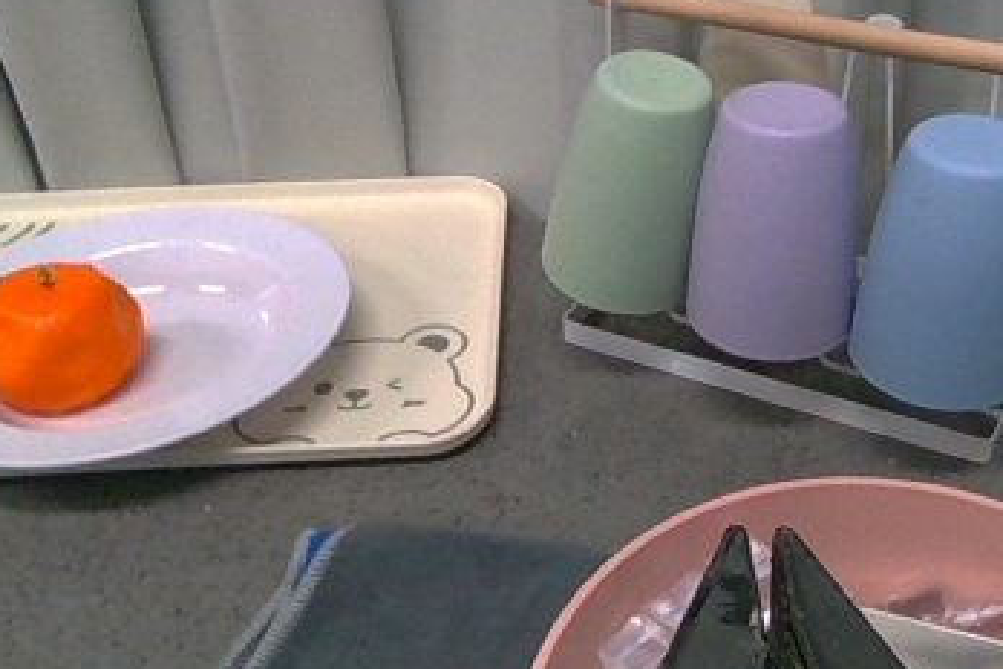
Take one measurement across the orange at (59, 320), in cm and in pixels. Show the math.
Physical span ≈ 7.3 cm
Edges: (59, 263), (59, 413)
Span in pixels = 413 - 263 = 150 px
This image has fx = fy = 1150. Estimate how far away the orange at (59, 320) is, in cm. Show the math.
Depth = focal length × physical span / span in pixels = 1150 × 7.3 / 150 = 56.0 cm
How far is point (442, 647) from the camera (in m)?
0.43
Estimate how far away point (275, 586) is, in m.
0.48
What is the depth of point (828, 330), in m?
0.51
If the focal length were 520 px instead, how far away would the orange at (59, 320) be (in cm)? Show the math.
Depth = focal length × physical span / span in pixels = 520 × 7.3 / 150 = 25.3 cm
